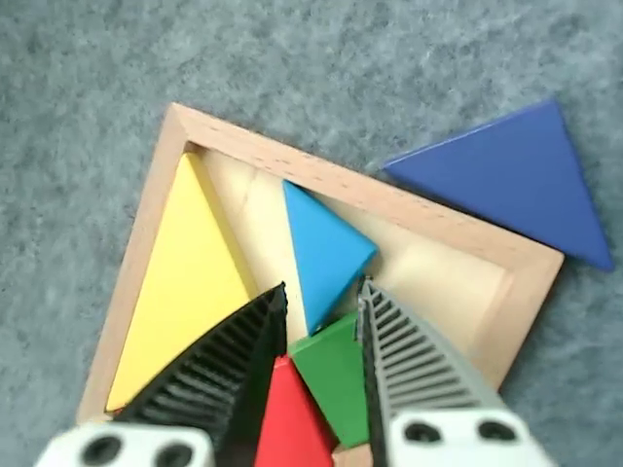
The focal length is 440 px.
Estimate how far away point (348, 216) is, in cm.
13.4
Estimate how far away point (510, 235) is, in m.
0.117
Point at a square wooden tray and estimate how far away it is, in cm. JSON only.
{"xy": [438, 219], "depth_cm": 12.1}
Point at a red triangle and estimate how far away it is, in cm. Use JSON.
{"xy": [293, 419], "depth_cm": 13.7}
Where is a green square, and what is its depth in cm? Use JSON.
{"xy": [336, 374], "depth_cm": 13.2}
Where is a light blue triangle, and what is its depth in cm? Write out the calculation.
Location: (321, 248)
Opposite edges: (295, 259), (374, 245)
Size in pixels = √((374 - 295)² + (259 - 245)²) = 80 px
Actual size ≈ 2.3 cm
Distance = focal length · actual size / size in pixels = 440 · 2.3 / 80 = 12.6 cm
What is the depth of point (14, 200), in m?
0.166
